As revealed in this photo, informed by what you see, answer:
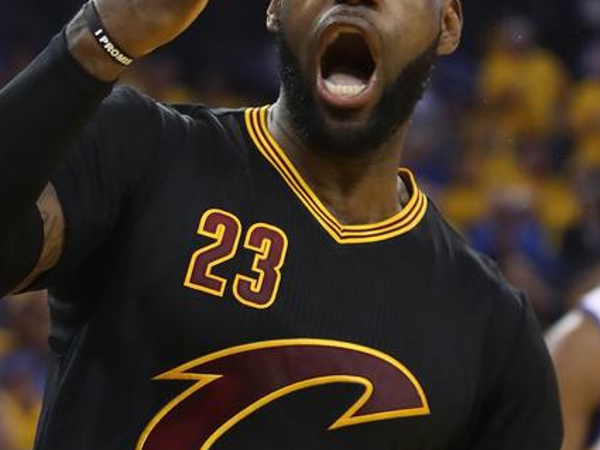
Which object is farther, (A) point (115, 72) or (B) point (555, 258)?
(B) point (555, 258)

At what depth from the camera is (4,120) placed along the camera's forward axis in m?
4.33

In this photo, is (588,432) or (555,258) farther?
(555,258)

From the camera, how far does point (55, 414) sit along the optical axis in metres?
5.18

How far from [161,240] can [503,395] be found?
89cm

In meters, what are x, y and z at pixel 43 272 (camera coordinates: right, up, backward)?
(-0.37, -0.07, -4.86)

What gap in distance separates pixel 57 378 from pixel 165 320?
266 mm

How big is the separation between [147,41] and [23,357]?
37.7ft

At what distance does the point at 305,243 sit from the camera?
5.46 meters

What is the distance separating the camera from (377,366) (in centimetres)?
538

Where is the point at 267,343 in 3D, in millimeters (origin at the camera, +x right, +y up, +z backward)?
(-50, -183, -5186)

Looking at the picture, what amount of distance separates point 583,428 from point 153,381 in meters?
5.26

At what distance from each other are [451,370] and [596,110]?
15765mm

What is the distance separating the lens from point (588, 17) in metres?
23.7

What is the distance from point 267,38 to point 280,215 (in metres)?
16.6

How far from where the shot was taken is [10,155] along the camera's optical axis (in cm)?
432

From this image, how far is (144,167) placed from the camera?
5.19 meters

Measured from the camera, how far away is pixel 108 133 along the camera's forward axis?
503 centimetres

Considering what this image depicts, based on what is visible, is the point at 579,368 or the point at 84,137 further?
the point at 579,368

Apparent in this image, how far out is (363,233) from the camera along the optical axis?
5.64 metres

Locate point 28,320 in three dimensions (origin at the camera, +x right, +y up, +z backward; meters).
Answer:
(-1.29, -0.46, -15.95)

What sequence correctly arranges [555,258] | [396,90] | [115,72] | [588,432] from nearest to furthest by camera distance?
[115,72]
[396,90]
[588,432]
[555,258]

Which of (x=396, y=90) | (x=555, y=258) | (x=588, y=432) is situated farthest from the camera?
(x=555, y=258)
